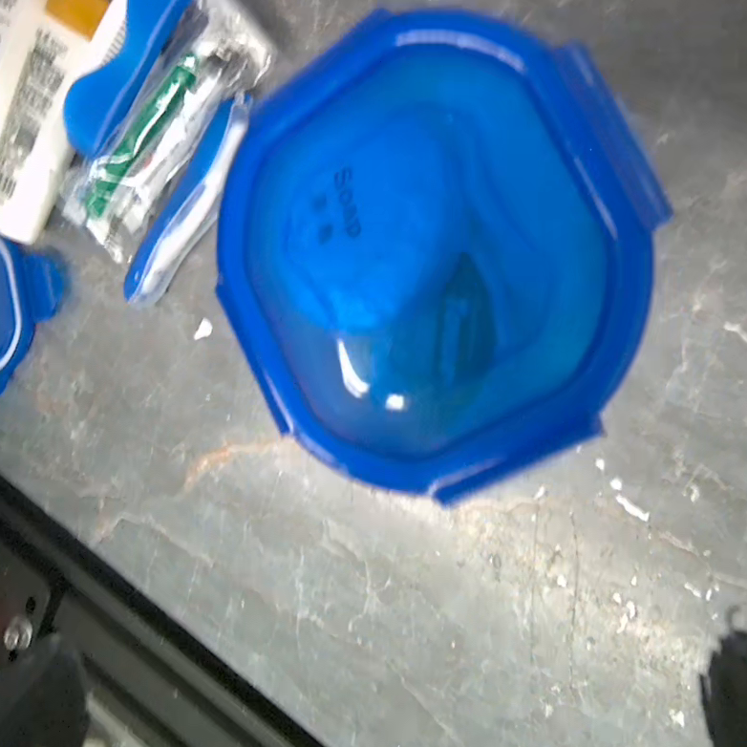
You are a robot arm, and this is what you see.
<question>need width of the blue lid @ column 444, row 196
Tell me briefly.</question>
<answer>The width of the blue lid @ column 444, row 196 is 3.3 in.</answer>
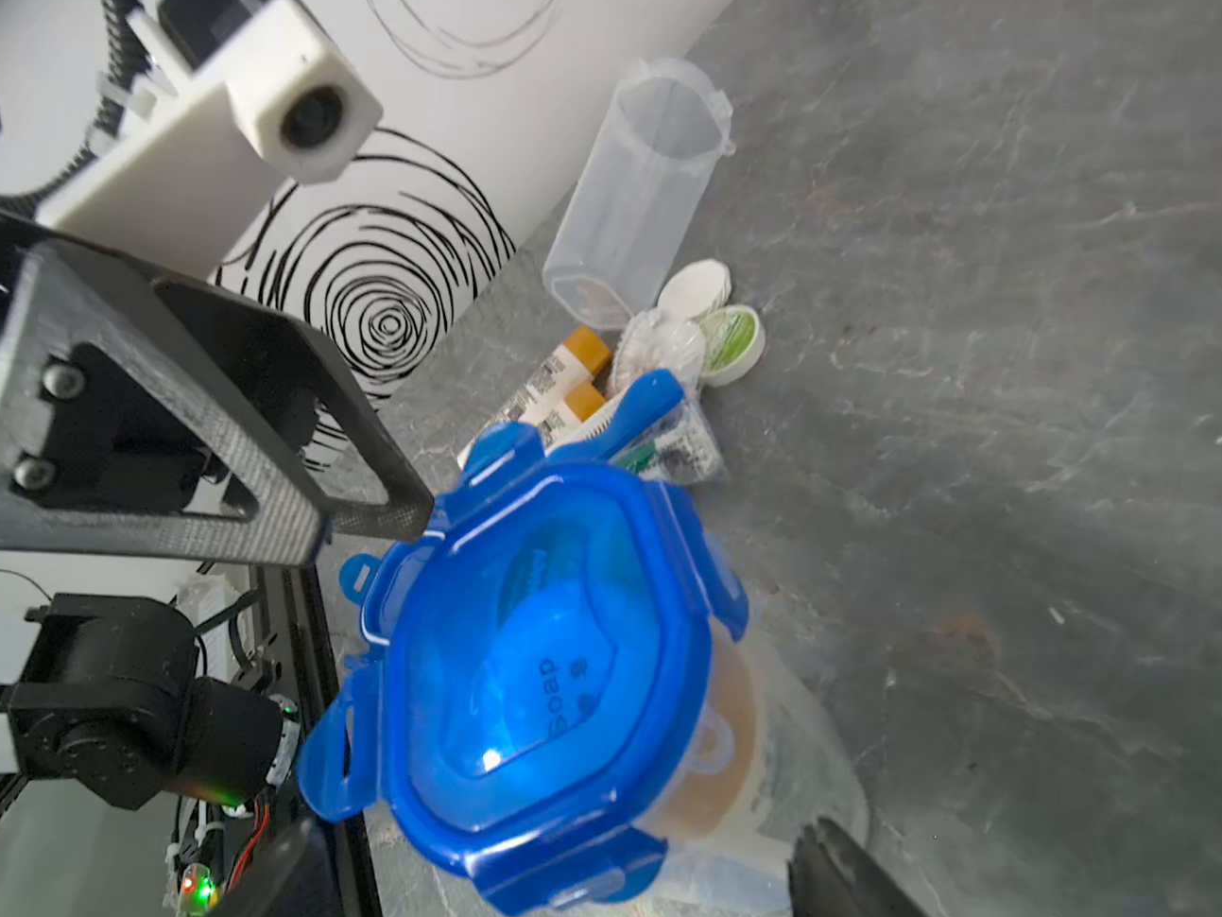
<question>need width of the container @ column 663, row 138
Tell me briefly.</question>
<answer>The width of the container @ column 663, row 138 is 3.0 in.</answer>
